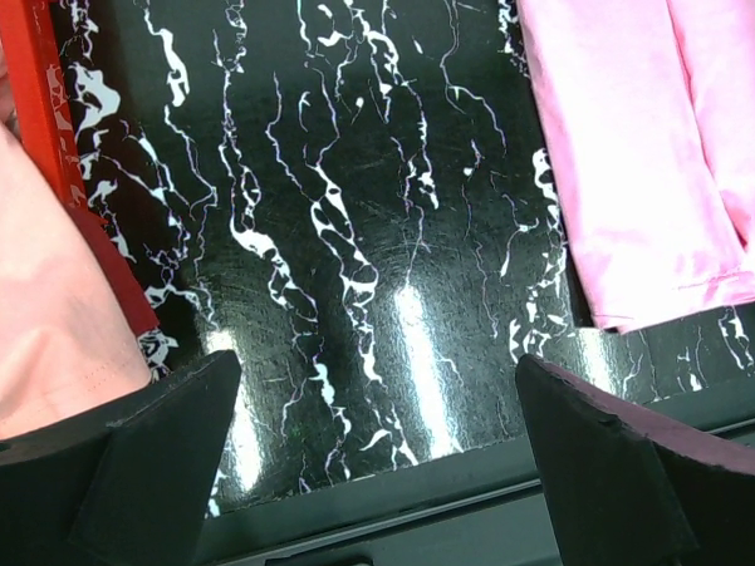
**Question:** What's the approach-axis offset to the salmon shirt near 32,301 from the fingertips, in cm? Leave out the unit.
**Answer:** 6.4

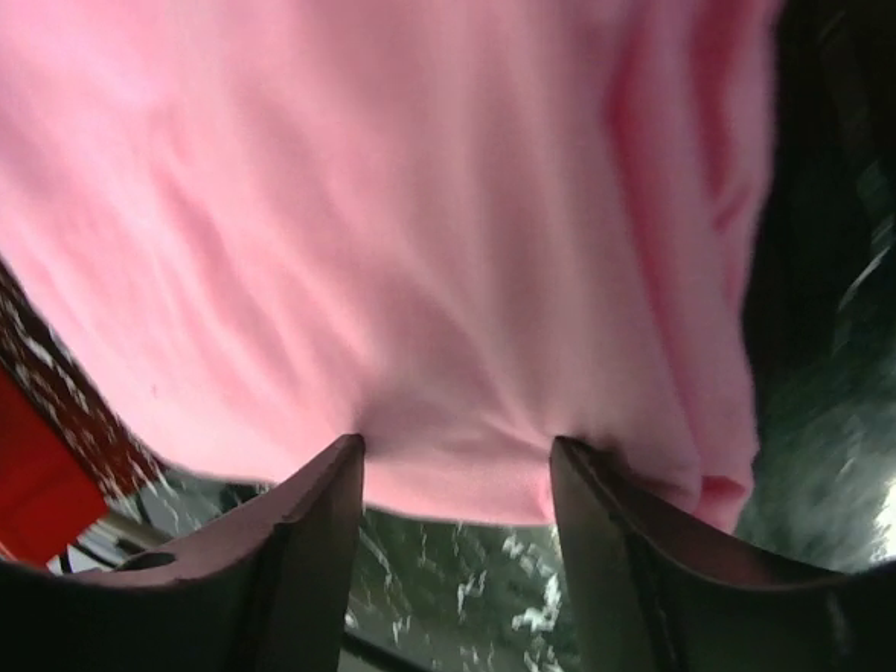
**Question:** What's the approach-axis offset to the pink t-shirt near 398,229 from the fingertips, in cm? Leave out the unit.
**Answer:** 1.9

